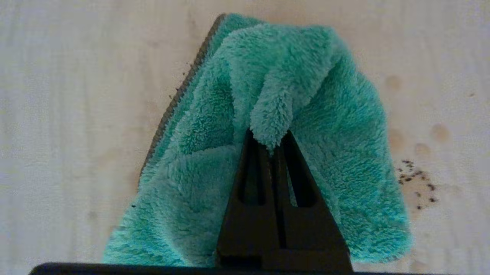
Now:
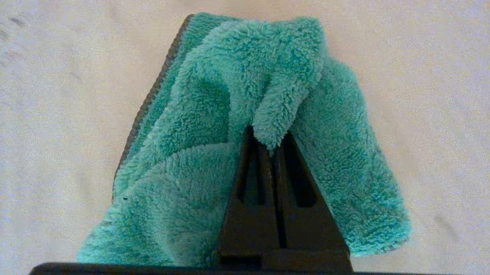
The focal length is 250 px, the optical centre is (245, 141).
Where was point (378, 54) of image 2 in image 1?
[447, 103]
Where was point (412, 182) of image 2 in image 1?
[466, 231]
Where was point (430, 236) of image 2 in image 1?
out of view
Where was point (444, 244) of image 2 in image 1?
out of view
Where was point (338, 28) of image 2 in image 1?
[413, 70]
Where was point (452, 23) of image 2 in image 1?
out of view
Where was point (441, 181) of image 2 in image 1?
out of view
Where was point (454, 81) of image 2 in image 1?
out of view
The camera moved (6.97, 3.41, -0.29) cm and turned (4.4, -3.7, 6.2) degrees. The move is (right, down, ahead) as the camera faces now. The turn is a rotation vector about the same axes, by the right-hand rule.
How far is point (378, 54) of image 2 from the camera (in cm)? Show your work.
Same point in image 1: (447, 103)
Lens distortion: small
With the camera's turn undone = (447, 103) rotated by (-4.4, 3.7, -6.2) degrees = (468, 98)
Disparity in x = 468 - 378 = 90 px
Pixels from centre = 468 - 245 = 223 px
Depth = (focal length * move right - pixels from centre * move ahead) / disparity = (250 * 6.97 - 223 * (-0.29)) / 90 = (1742.5 - (-64.67)) / 90 = 1807.17 / 90 = 20.1 cm
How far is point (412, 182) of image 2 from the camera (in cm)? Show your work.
Same point in image 1: (466, 231)
Lens distortion: small
With the camera's turn undone = (466, 231) rotated by (-4.4, 3.7, -6.2) degrees = (514, 232)
Disparity in x = 514 - 412 = 102 px
Pixels from centre = 514 - 245 = 269 px
Depth = (focal length * move right - pixels from centre * move ahead) / disparity = (250 * 6.97 - 269 * (-0.29)) / 102 = (1742.5 - (-78.01)) / 102 = 1820.51 / 102 = 17.8 cm
